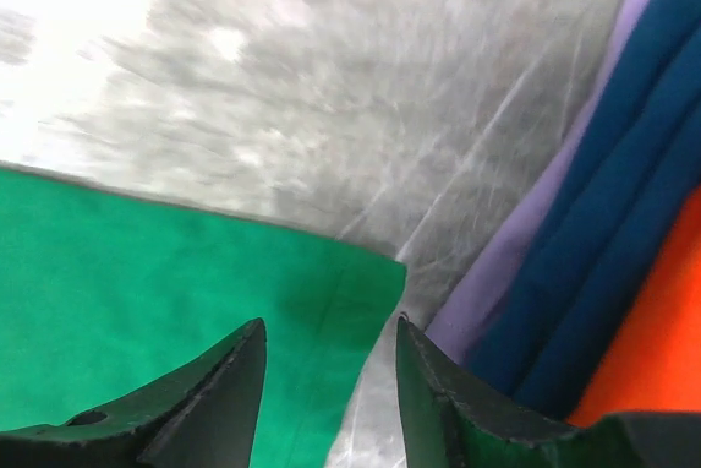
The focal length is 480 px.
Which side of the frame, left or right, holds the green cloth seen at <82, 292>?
left
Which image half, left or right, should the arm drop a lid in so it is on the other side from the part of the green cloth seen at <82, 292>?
right
